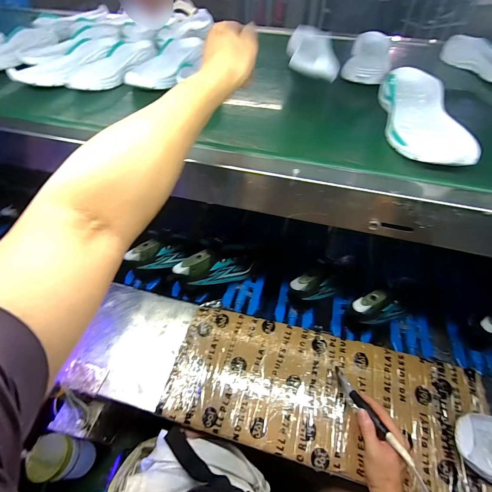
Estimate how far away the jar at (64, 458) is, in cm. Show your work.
Endpoints: (24, 457), (96, 457)
Physical size: about 14.9 cm
Size in pixels = 96 - 24 = 72 px
Focal length: about 270 px
Depth = focal length * physical size / size in pixels = 270 * 14.9 / 72 = 55.9 cm
